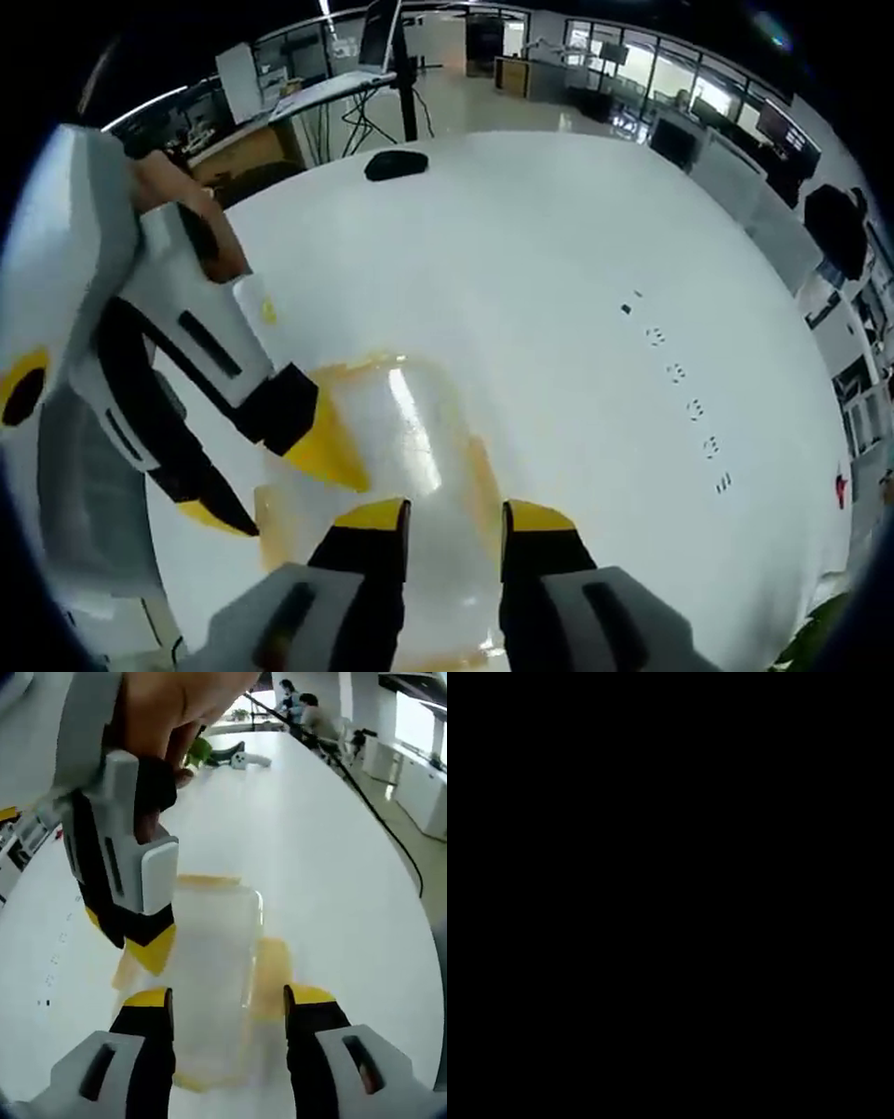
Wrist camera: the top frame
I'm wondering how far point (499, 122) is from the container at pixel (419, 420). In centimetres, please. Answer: ~345.1 centimetres
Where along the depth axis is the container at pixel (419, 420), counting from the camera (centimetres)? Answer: ~22.0 centimetres
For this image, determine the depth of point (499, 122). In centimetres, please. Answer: ~242.2 centimetres
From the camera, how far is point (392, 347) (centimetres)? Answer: ~25.0 centimetres
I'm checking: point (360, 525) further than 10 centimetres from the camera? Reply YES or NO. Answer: NO
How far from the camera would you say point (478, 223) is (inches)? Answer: ~12.9 inches
